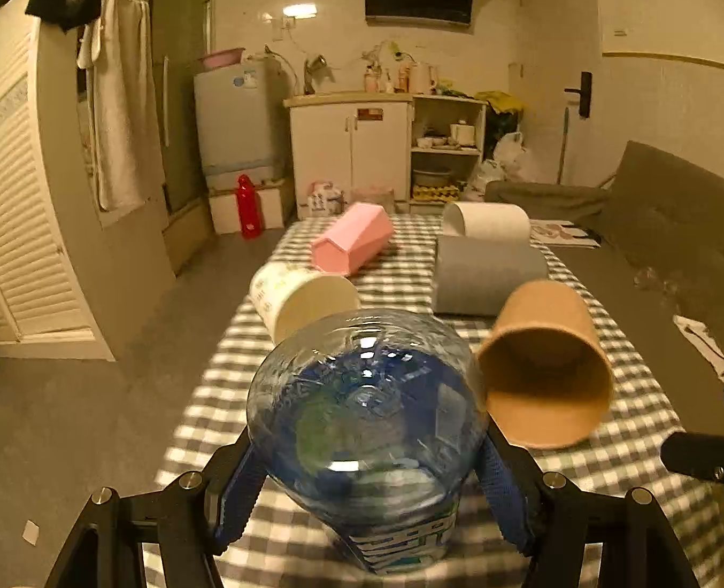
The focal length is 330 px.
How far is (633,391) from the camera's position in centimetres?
19.0

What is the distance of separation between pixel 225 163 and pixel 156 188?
60.4 cm

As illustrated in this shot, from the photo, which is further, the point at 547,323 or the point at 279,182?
the point at 279,182

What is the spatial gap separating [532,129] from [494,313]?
6.679 feet

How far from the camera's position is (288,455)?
7.8cm

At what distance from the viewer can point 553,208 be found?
1.097 meters

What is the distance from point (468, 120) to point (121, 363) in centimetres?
232.2

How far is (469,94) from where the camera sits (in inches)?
76.69

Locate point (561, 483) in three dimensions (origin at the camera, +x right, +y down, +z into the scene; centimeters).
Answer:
(5.2, 4.8, 6.3)

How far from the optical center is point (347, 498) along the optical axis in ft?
0.231

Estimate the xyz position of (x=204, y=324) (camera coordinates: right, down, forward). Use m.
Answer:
(-0.598, 0.102, 1.147)

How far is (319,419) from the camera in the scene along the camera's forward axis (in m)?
0.081

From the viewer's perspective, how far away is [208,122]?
1.591 meters

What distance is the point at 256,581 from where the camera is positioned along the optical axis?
0.346 feet

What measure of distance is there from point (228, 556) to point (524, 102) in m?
2.452

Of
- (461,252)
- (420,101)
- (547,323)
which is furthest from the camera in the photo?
(420,101)

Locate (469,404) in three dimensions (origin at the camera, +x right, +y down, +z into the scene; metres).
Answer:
(0.030, 0.031, 0.086)

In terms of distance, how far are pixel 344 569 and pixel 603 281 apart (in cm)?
94.6

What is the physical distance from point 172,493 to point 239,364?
0.609ft

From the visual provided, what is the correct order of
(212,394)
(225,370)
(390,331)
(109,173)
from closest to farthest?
1. (390,331)
2. (212,394)
3. (225,370)
4. (109,173)

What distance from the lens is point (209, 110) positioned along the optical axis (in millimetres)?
1552

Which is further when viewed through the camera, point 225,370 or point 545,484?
point 225,370

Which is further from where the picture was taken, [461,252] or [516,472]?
[461,252]
